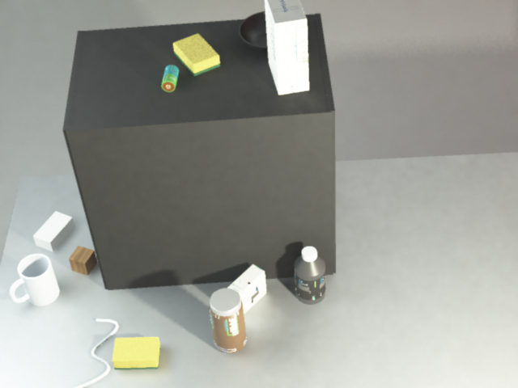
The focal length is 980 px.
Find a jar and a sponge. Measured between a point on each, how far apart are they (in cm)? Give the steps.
Jar: pixel (227, 320), depth ≈ 189.9 cm
Sponge: pixel (136, 353), depth ≈ 195.6 cm
Difference across the image ≈ 19.9 cm
Depth difference = 195.6 - 189.9 = 5.7 cm
Total distance = √(difference across the image² + depth difference²) = √(19.9² + 5.7²) = 20.7 cm
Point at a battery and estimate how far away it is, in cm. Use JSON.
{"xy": [170, 78], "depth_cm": 184.4}
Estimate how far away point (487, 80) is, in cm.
348.4
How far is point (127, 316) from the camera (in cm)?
206.5
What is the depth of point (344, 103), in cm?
343.9
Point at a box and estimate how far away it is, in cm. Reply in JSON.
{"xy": [250, 286], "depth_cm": 201.8}
